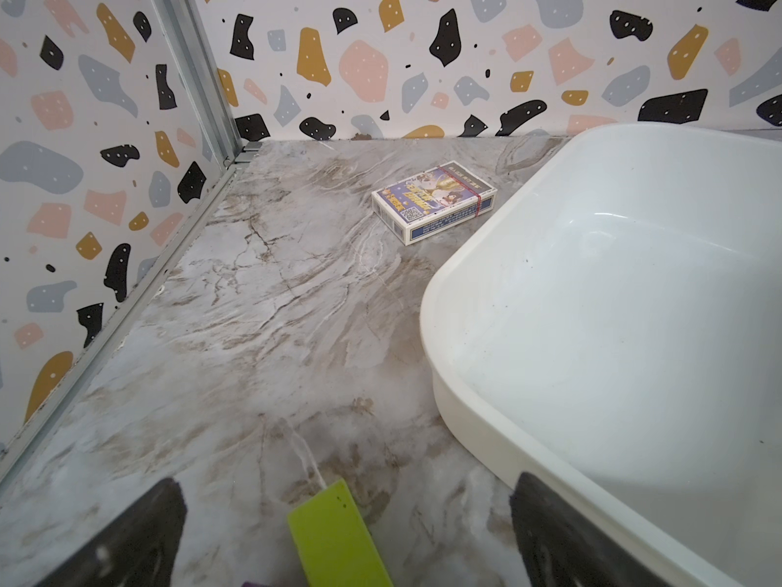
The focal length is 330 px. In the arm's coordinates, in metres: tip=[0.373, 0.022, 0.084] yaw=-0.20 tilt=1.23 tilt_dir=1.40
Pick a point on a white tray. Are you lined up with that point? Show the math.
White tray: pixel (621, 316)
Where the gripper would land if lowered vertically: (360, 536)
Offset right in the image ≈ 0.157 m
Offset up in the image ≈ 0.099 m
Image right, in the arm's axes = (cos(yaw), sin(yaw)) = (cos(-0.20), sin(-0.20)) = (0.980, -0.199)
Image up, in the arm's axes = (-sin(yaw), cos(yaw)) = (0.199, 0.980)
Move = offset right × image right + offset up × image up = 0.157 × (0.980, -0.199) + 0.099 × (0.199, 0.980) = (0.174, 0.066) m
Goal = tip + move = (0.373, 0.022) + (0.174, 0.066) = (0.547, 0.088) m
Distance to move = √(0.174² + 0.066²) = 0.186 m
Lined up (within 0.02 m)? 0.186 ≥ 0.02, so no
